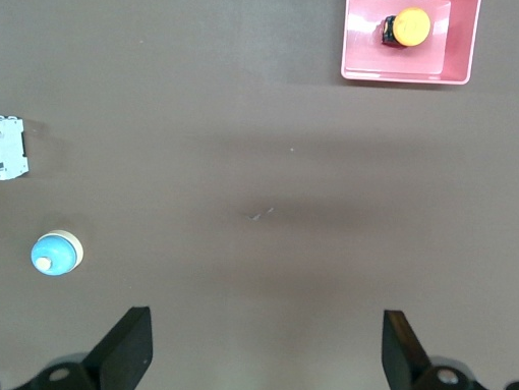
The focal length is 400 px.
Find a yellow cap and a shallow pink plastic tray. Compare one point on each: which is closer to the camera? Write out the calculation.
Yellow cap: at (412, 21), depth ~ 41.4 cm
Shallow pink plastic tray: at (442, 58), depth ~ 49.8 cm
Compare the depths: 41.4 < 49.8
Answer: yellow cap
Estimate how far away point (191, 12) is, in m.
0.489
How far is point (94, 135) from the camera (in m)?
0.530
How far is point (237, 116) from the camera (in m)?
0.521
